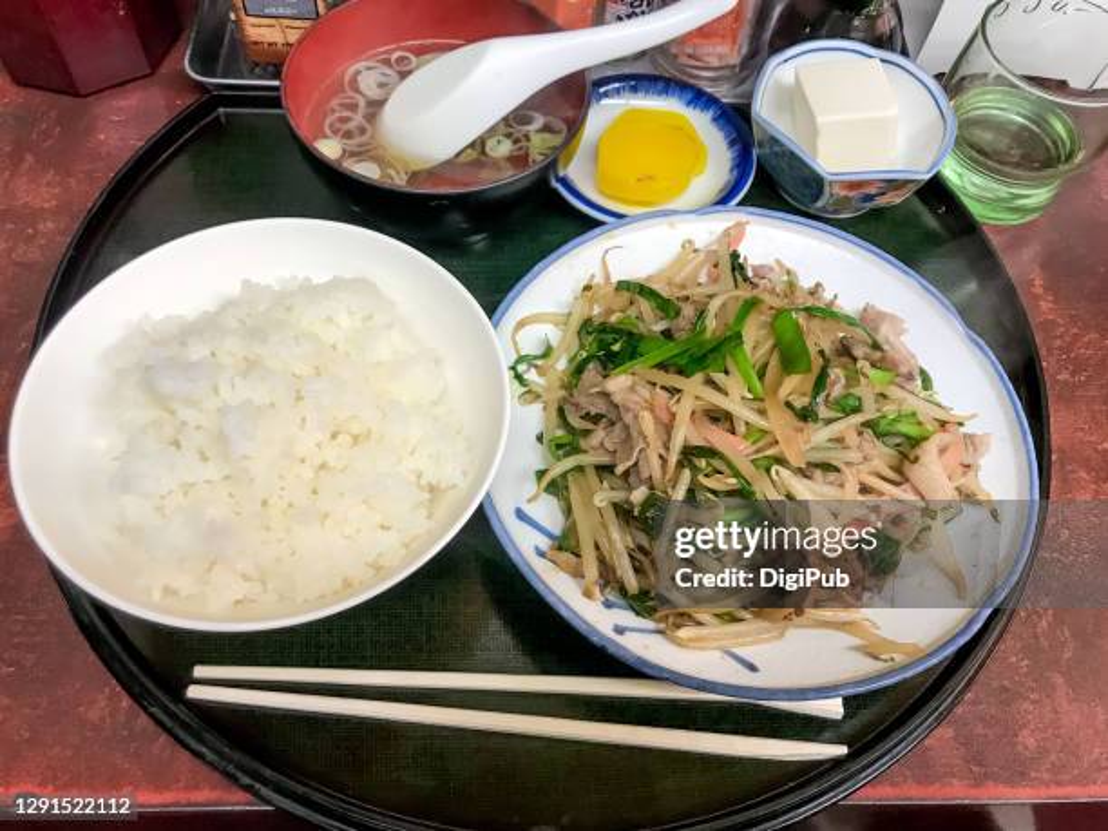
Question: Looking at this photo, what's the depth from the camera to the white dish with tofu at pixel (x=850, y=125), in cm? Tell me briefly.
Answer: 48.2cm, roughly.

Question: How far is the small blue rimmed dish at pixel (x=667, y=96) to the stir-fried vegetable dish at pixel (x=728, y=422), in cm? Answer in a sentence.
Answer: The distance is about 18.3cm.

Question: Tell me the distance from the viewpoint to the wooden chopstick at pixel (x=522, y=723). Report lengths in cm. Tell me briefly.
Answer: 38.6cm.

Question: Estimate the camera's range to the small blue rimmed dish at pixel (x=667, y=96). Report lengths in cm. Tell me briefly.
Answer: 52.7cm, roughly.

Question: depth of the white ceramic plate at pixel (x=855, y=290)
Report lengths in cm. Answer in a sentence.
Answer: The depth is 46.0cm.

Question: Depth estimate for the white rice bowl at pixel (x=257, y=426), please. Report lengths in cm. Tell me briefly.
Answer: Maybe 39.0cm.

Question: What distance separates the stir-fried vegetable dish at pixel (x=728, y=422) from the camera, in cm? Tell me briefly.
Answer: 41.4cm.

